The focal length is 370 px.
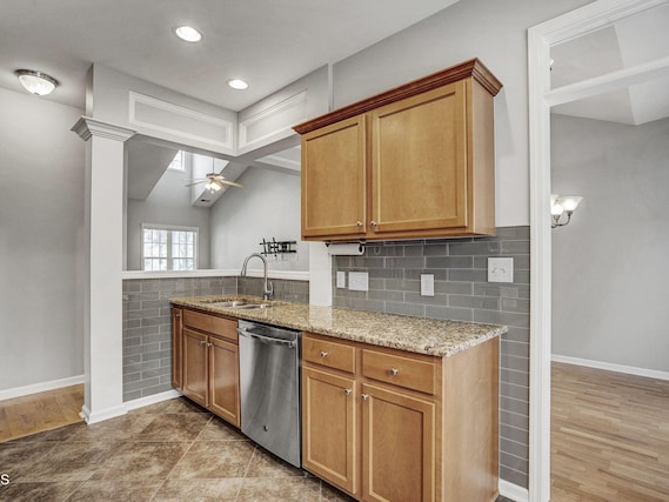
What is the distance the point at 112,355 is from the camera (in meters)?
3.06

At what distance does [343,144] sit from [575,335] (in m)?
4.05

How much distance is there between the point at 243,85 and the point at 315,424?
9.26ft

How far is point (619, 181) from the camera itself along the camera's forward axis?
13.7 ft

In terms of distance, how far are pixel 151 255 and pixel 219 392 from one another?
6.24m

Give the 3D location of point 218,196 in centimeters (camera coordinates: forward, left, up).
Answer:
(866, 269, 126)

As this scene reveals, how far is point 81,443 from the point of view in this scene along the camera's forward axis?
2.62 m

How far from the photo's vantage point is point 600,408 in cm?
310

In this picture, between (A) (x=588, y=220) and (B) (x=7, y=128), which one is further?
(A) (x=588, y=220)

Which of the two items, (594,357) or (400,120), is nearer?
(400,120)

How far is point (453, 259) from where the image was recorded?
2.16 m

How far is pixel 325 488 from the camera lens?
6.71 ft

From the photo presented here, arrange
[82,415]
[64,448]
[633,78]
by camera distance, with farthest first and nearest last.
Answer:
[82,415], [64,448], [633,78]

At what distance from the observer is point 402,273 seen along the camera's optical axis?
7.88 ft

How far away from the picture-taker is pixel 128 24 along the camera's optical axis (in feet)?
8.17

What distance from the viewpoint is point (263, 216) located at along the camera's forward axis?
24.5 feet

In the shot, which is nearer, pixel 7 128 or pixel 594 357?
pixel 7 128

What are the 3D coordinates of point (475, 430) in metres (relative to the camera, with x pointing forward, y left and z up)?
(1.72, -0.67, -0.85)

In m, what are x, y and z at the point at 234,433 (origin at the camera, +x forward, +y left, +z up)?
(2.73, 0.73, -1.34)

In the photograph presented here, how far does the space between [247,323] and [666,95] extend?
4349 mm

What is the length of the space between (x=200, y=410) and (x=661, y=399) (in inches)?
163

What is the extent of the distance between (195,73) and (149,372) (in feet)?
8.56

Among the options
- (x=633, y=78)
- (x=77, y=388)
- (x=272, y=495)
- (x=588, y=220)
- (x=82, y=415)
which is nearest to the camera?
(x=633, y=78)
